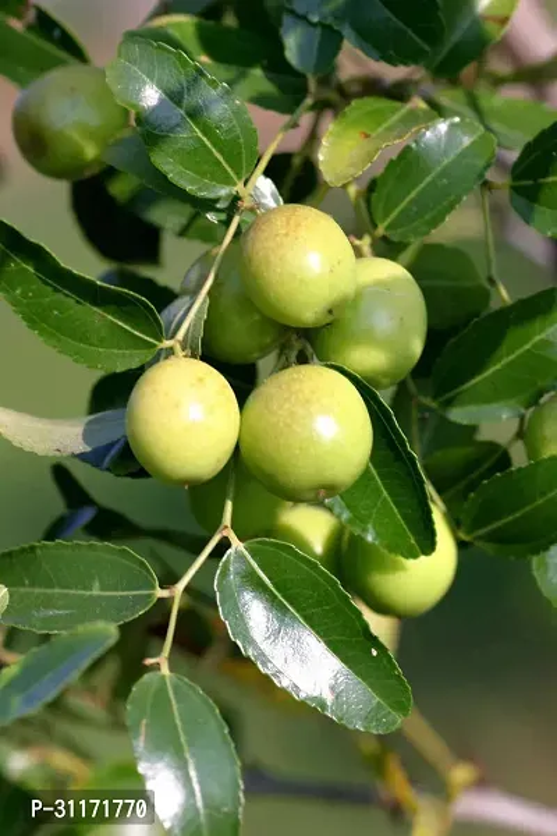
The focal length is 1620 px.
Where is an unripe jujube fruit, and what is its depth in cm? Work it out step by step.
Pixel: (305, 434)
Opposite edges: (295, 367), (315, 499)
Size in pixels = sqrt((315 - 295)^2 + (499 - 367)^2) = 134 px
True size ≈ 2.4 cm
Depth = focal length * true size / size in pixels = 1620 * 2.4 / 134 = 29.0 cm
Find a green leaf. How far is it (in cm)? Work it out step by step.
Pixel: (309, 636)
Opposite edges: (227, 552), (398, 725)
Size in pixels = sqrt((398 - 227)^2 + (725 - 552)^2) = 243 px
True size ≈ 4.5 cm
Depth = focal length * true size / size in pixels = 1620 * 4.5 / 243 = 30.0 cm
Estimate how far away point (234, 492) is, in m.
0.315
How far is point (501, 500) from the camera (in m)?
0.326
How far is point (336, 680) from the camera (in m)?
0.294
